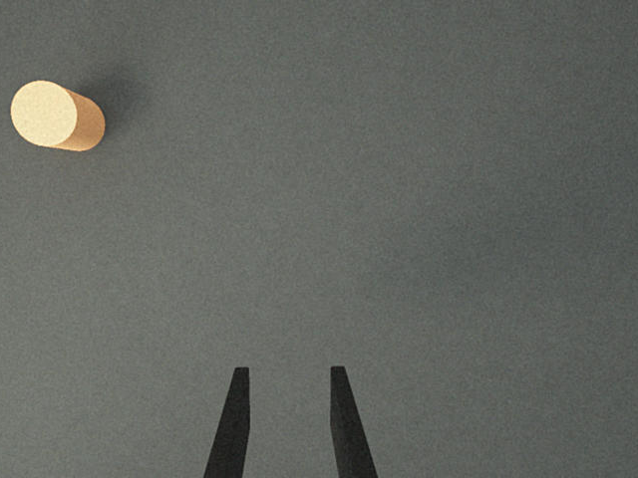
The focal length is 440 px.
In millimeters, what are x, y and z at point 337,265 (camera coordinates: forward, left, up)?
(224, -9, -13)

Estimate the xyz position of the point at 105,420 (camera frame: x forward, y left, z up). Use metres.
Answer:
(0.221, 0.109, -0.093)

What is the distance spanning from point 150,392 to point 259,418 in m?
0.058

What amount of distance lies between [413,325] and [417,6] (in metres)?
0.156

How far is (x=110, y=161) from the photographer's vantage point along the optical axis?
0.205 m

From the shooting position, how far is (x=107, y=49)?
198mm

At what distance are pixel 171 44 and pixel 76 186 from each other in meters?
0.080

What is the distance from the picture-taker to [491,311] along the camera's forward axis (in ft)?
0.777

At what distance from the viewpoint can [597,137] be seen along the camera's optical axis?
0.231m

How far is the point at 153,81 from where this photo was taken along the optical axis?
202 mm

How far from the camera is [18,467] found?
219 mm

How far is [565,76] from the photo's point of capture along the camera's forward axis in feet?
0.736

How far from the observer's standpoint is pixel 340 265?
22.4 cm

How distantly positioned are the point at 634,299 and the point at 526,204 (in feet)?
0.265

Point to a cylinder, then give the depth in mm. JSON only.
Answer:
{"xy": [57, 117], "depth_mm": 171}
